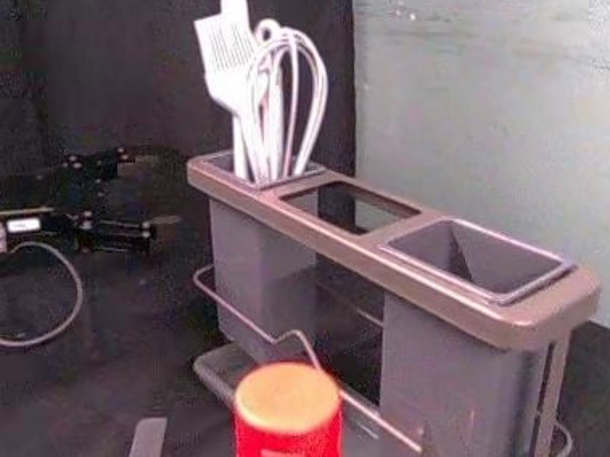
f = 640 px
depth of the surface at (404,100)
Roughly is fine.
approximately 968 millimetres
What's the depth to the surface at (498,243)? Roughly is fine.
approximately 285 millimetres
What depth does the camera see the bottle cap at? Roughly is fine.
approximately 163 millimetres
